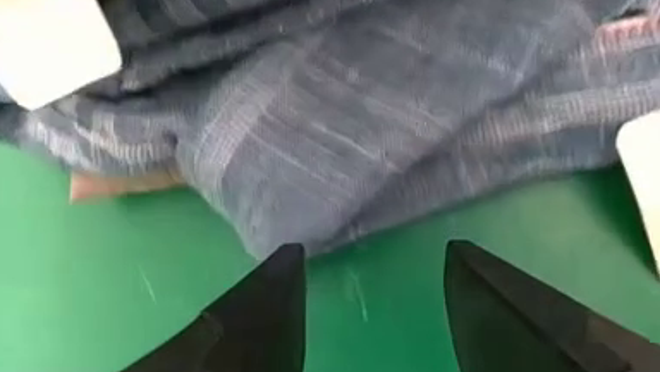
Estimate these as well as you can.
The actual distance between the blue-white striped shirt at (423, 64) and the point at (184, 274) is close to 102 mm.
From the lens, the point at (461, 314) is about 96 mm away.
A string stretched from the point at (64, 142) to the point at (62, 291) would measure 64 mm.
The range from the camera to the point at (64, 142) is 141 mm.
